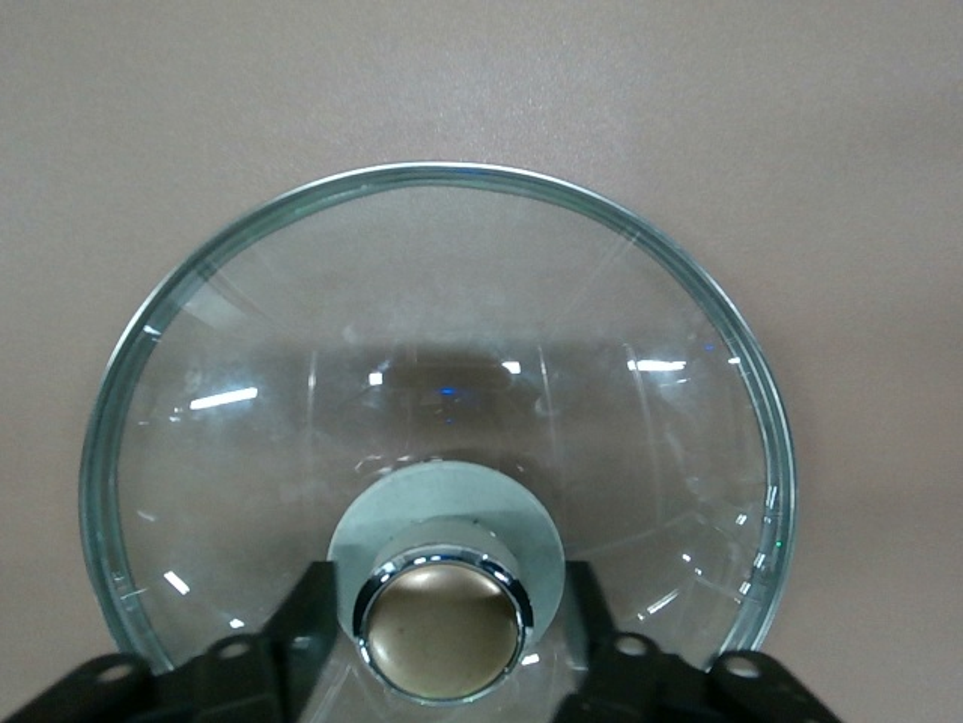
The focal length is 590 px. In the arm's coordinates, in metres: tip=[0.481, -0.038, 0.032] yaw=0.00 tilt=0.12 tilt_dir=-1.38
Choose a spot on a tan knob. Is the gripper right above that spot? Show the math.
Tan knob: pixel (441, 633)
Where the gripper would land: (449, 588)
Offset right in the picture: about -0.001 m
Offset up in the picture: about 0.003 m
Picture right, in the arm's axes = (cos(yaw), sin(yaw)) = (cos(0.00), sin(0.00)) = (1.000, 0.000)
Picture up, in the arm's axes = (-sin(yaw), cos(yaw)) = (0.000, 1.000)
Move = offset right * picture right + offset up * picture up = -0.001 * (1.000, 0.000) + 0.003 * (0.000, 1.000) = (-0.001, 0.003) m
Target = tip + move = (0.481, -0.038) + (-0.001, 0.003) = (0.480, -0.035) m
Length of the move = sqrt((-0.001)^2 + 0.003^2) = 0.003 m
Lined up (within 0.02 m)? 0.003 < 0.02, so yes
